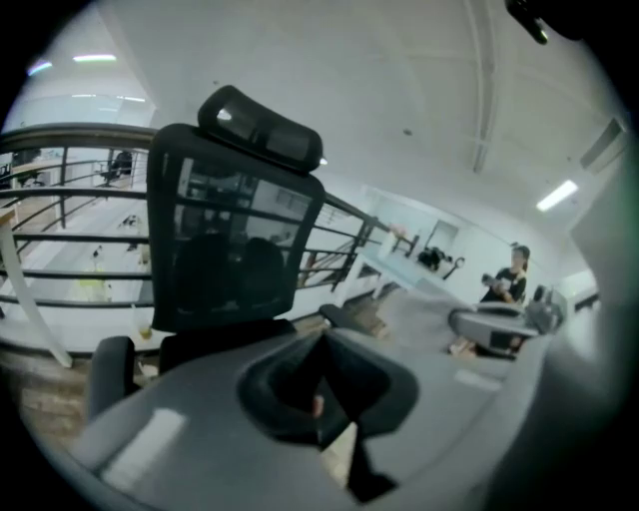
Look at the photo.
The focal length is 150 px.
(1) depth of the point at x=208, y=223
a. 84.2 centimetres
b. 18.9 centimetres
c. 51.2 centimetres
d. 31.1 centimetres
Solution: d
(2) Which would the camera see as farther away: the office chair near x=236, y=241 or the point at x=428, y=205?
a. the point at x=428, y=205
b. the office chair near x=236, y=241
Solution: a
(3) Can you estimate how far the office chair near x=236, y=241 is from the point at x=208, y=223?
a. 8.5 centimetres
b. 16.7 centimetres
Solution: a
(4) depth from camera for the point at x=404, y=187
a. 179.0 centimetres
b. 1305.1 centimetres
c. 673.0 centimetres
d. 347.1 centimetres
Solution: d
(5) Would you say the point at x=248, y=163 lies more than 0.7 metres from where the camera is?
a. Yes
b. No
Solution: b
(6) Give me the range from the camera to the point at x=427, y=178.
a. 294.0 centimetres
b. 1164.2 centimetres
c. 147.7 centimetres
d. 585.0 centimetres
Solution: a
